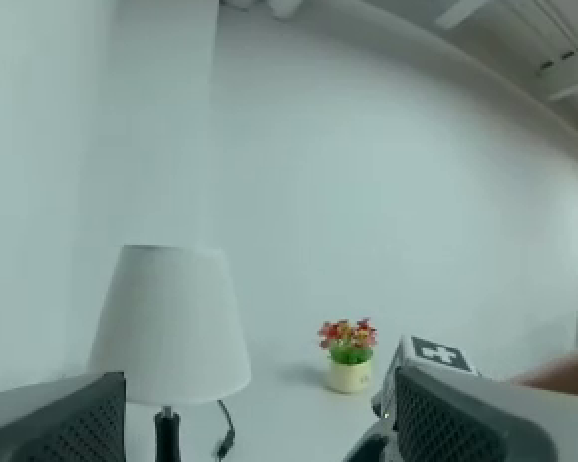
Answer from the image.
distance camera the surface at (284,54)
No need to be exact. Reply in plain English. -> Roughly 1.3 m.
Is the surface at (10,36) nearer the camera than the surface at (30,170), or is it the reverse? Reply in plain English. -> I'd say the surface at (10,36).
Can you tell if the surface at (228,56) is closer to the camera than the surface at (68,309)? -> No
